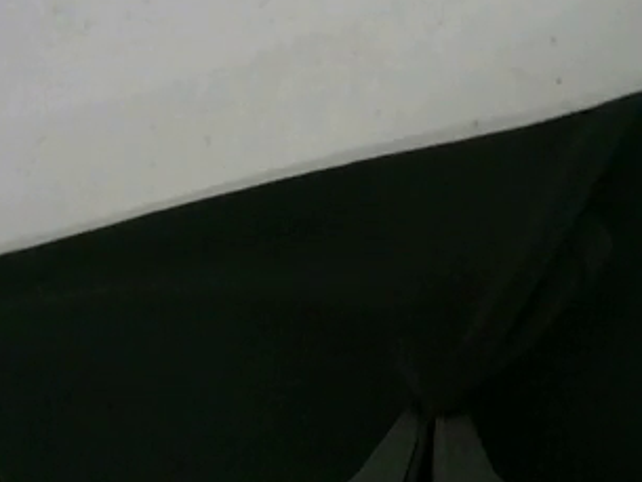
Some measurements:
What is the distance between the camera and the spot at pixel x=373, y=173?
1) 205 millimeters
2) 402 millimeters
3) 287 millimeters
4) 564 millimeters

3)

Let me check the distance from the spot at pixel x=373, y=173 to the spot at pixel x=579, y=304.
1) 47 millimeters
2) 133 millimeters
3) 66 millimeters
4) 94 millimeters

4)

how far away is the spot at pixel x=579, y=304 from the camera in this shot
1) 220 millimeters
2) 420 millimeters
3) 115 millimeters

1)

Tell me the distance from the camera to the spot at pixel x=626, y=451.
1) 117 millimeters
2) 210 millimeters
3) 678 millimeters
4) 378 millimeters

2)

